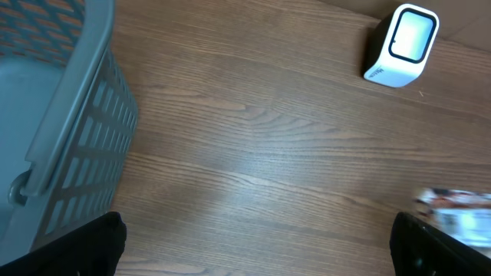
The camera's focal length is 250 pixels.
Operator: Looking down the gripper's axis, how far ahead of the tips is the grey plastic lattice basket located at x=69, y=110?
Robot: Around 3.2 inches forward.
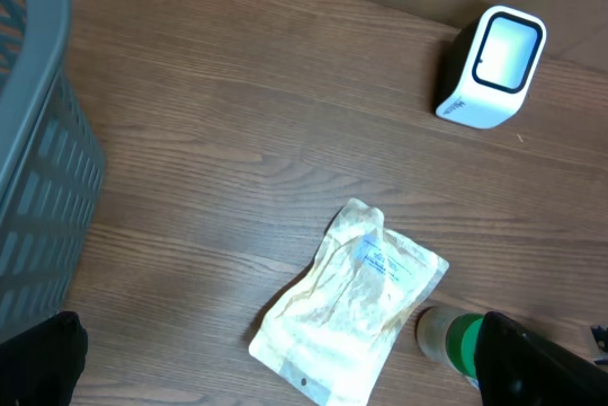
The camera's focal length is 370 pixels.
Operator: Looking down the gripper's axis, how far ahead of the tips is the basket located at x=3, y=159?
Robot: Around 3.1 inches forward.
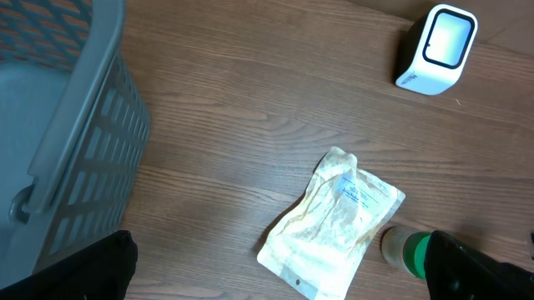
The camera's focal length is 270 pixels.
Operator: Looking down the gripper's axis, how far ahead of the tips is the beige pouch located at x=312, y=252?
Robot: Around 9.0 inches forward.
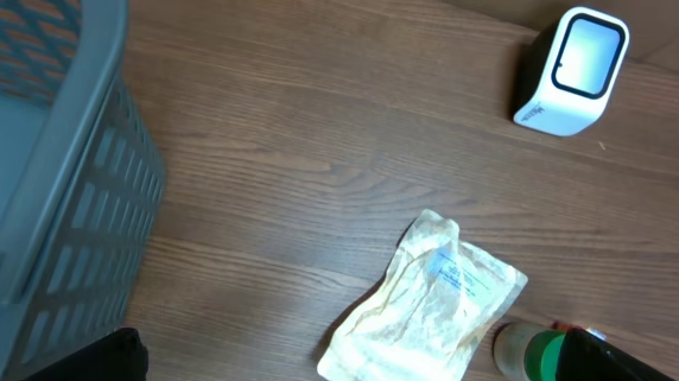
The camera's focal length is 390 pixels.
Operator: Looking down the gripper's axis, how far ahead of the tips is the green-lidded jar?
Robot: Around 8.6 inches forward.
